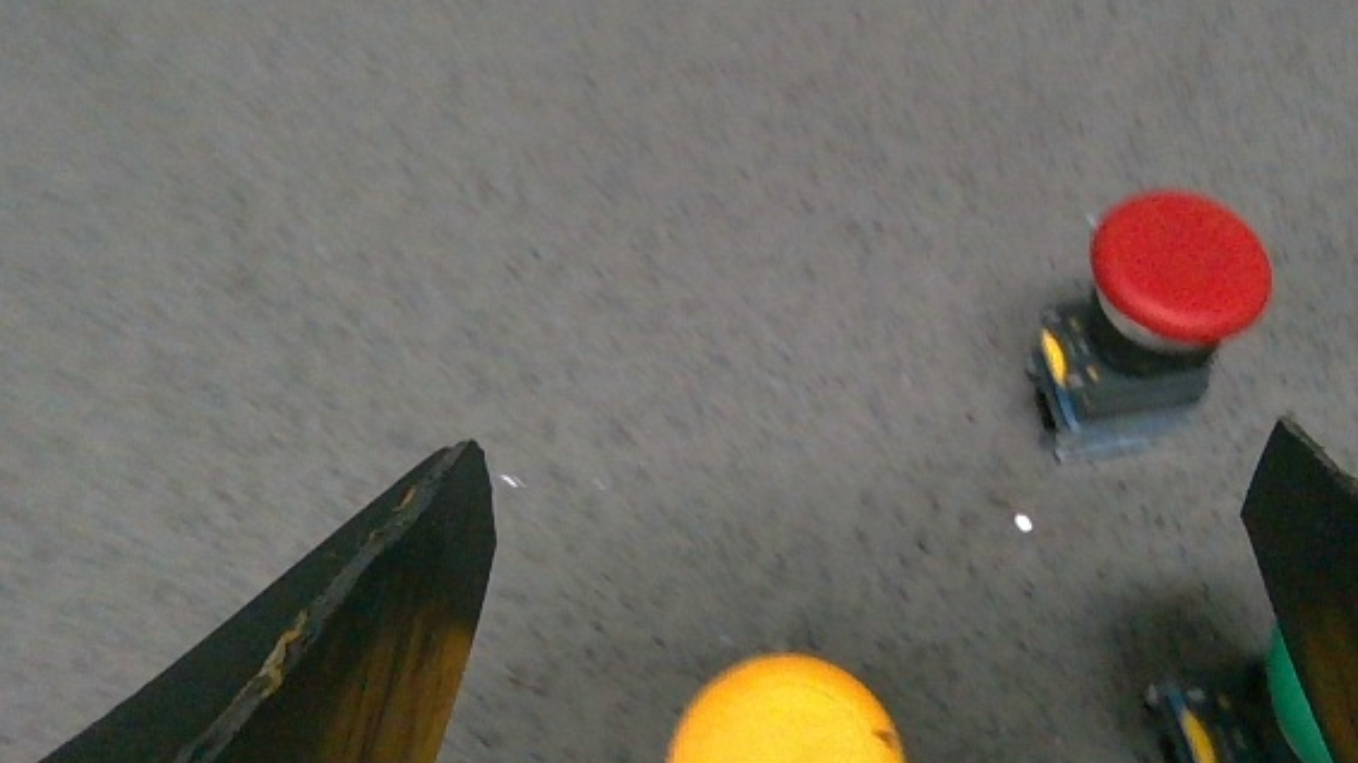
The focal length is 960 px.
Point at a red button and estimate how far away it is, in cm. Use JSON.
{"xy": [1181, 262], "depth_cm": 20.4}
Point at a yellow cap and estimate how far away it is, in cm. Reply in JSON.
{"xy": [785, 742], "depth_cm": 15.2}
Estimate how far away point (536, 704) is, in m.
0.227
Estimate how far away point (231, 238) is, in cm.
31.2
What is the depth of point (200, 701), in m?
0.064
